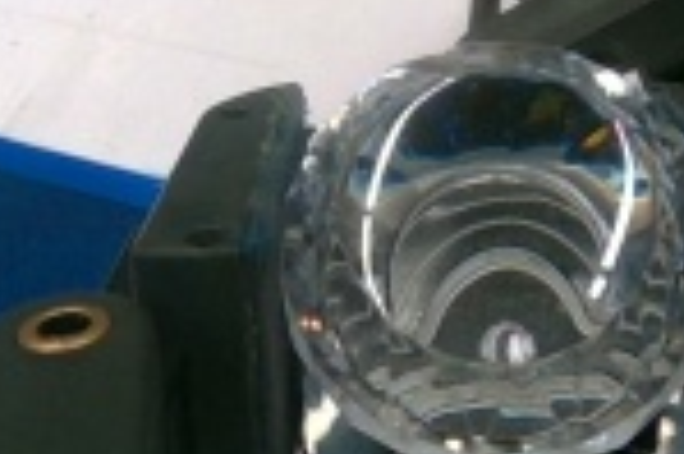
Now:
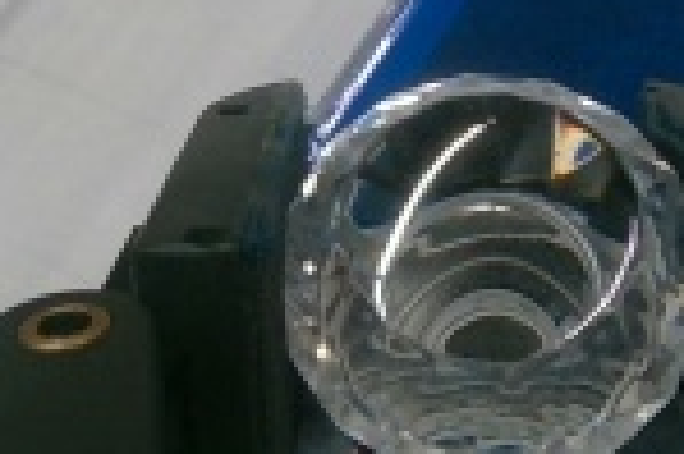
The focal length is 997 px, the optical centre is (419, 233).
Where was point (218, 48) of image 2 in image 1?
out of view
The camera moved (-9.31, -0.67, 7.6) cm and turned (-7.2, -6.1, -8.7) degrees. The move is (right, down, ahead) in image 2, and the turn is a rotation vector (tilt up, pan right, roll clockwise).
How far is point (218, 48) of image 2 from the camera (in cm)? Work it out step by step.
Same point in image 1: out of view, so can't triangulate
Depth ≈ 18.3 cm
